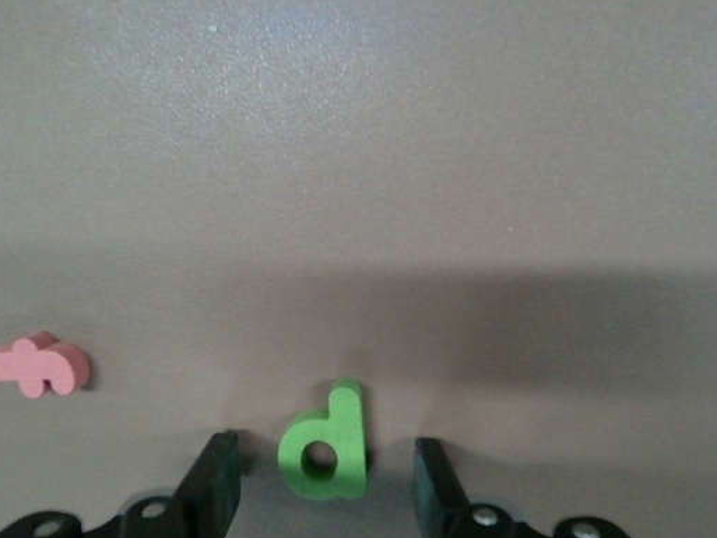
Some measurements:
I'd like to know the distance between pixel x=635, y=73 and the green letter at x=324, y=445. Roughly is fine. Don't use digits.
One hundred twenty-nine millimetres.
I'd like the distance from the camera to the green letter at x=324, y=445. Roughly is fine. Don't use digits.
One hundred fifty-five millimetres.
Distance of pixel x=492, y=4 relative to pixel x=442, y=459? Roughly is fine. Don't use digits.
One hundred seventeen millimetres.
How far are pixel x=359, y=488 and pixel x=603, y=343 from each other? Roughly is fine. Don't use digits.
Seventy-seven millimetres.
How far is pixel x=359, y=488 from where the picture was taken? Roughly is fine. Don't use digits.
One hundred forty-eight millimetres.
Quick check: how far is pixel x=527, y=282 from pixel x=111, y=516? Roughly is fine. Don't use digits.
One hundred forty-four millimetres.
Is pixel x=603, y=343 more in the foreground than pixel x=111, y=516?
Yes.
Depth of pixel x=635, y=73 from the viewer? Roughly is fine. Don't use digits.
One hundred thirty-three millimetres.
